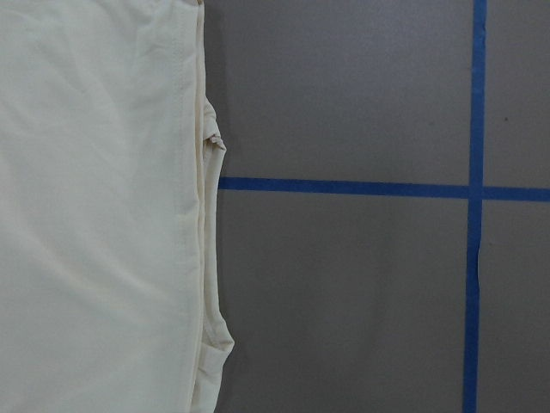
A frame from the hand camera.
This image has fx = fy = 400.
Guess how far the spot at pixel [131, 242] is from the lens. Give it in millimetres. I'd estimate 311 millimetres.
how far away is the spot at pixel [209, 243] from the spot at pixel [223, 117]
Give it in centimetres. Roughly 10.0 centimetres.
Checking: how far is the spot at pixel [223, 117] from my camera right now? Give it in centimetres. The depth is 31.6 centimetres.
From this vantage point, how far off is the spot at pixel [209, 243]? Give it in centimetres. The spot at pixel [209, 243] sits about 31.2 centimetres away.
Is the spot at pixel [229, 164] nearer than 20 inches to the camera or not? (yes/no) Yes
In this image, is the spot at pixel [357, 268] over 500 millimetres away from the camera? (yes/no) No
